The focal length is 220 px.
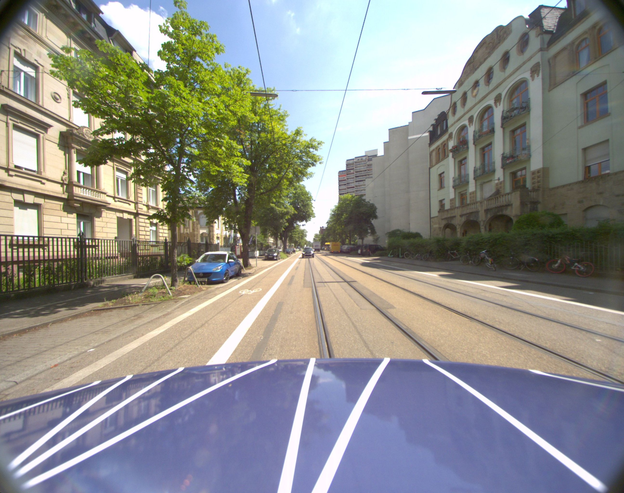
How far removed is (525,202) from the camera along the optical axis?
15.6 m

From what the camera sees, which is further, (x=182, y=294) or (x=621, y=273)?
(x=621, y=273)

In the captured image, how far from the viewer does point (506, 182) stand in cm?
1852

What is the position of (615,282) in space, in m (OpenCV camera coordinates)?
(11.05, 1.24, 8.00)

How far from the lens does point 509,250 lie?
12.2 metres

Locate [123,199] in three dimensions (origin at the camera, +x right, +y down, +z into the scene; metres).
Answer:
(-15.08, -3.95, 17.45)

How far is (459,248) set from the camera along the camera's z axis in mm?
18931

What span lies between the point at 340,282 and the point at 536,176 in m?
17.6

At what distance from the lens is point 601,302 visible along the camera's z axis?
19.7ft

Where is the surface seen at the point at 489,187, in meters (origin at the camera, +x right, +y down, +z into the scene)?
(16.55, -5.78, 20.54)

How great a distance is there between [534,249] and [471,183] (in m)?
14.1

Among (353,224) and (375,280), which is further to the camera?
(353,224)

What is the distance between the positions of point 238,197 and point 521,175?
2212cm

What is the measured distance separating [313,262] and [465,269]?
13.8 meters

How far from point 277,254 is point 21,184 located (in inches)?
820

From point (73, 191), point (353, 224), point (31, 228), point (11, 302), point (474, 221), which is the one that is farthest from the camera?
point (353, 224)

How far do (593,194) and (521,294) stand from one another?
12.8m

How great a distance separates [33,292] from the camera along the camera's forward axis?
704 centimetres

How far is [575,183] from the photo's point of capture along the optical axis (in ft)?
46.0

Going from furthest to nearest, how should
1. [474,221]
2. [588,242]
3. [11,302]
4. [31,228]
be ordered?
[474,221] > [31,228] > [588,242] > [11,302]

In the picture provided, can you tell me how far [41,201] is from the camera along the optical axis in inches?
476

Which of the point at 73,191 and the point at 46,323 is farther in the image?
the point at 73,191

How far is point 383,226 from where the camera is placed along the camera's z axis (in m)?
58.2
